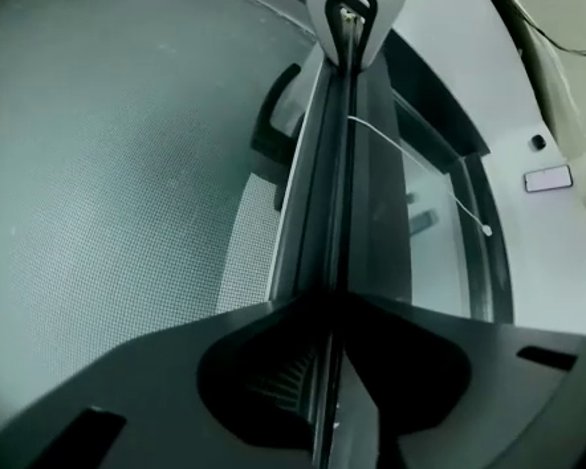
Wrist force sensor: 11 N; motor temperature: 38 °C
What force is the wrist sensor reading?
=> The wrist force sensor reads 11 N.
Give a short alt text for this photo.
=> Gripper camera view of a dark-framed sliding window
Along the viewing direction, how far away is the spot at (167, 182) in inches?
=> Roughly 6.2 inches.
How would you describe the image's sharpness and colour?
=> Slightly soft, with a cool greenish tint
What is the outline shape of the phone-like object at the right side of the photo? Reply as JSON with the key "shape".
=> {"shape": "rounded rectangle"}
